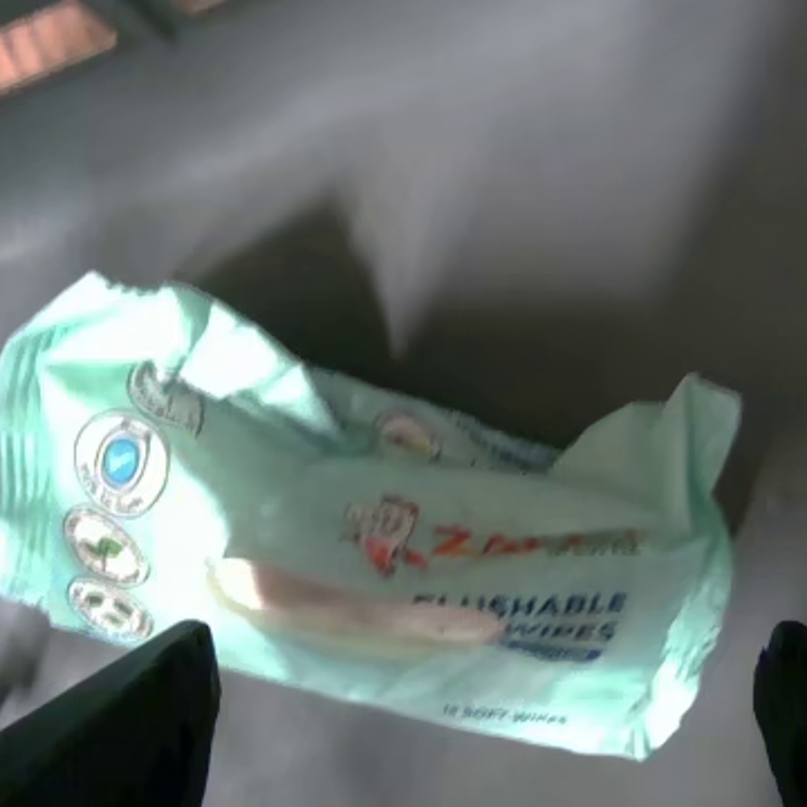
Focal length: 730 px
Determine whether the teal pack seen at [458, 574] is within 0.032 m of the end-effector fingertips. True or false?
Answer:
True
